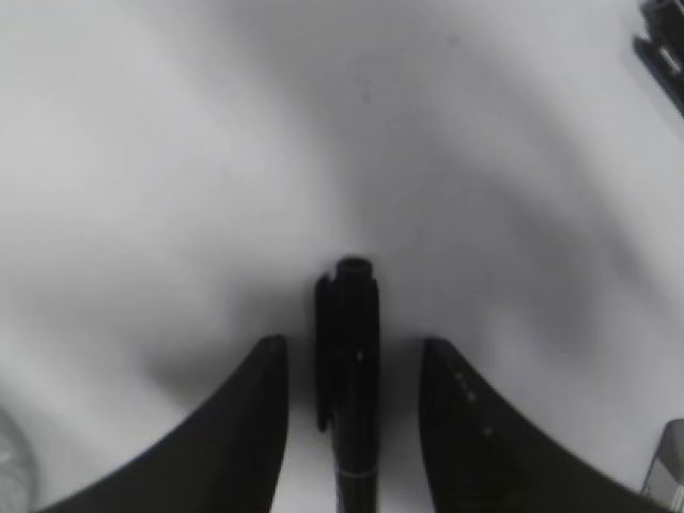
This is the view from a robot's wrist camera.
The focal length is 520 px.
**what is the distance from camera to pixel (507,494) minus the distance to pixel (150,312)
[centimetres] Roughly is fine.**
Approximately -5cm

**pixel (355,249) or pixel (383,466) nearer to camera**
Pixel (355,249)

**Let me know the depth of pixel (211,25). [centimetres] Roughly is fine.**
Approximately 9cm

